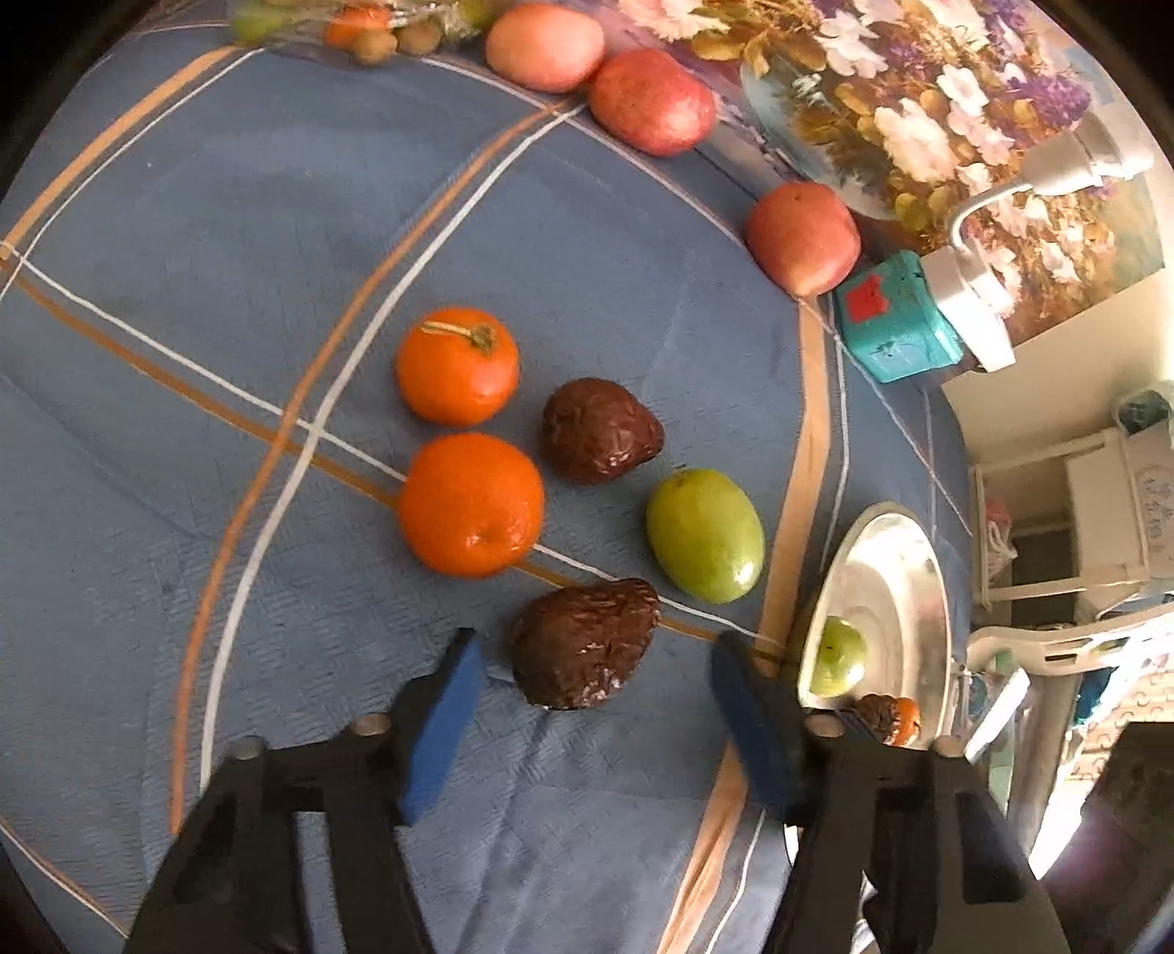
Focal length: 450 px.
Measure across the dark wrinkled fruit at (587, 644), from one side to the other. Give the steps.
Actual size ≈ 3.4 cm
Edges: (579, 587), (596, 705)
Size in the image = √((596 − 579)² + (705 − 587)²) = 119 px
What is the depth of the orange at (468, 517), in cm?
11.4
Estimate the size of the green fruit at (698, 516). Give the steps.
Actual size ≈ 4.9 cm
Edges: (679, 471), (733, 599)
Size in the image = √((733 − 679)² + (599 − 471)²) = 139 px
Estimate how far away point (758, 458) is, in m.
0.199
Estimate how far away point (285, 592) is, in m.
0.102
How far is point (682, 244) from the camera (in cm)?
20.0
